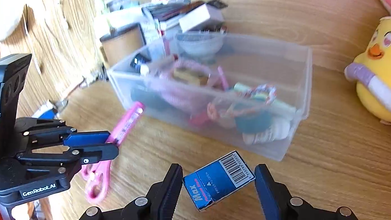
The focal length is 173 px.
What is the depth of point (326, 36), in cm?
26.5
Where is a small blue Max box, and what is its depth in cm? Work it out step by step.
Position in the image: (218, 180)
Edge pixels: (189, 195), (247, 165)
Size in pixels = sqrt((247 - 189)^2 + (195 - 165)^2) = 65 px
True size: about 4.7 cm
Distance from the camera = focal length * true size / size in pixels = 173 * 4.7 / 65 = 12.5 cm
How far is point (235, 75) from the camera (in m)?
0.302
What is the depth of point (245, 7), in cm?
30.4
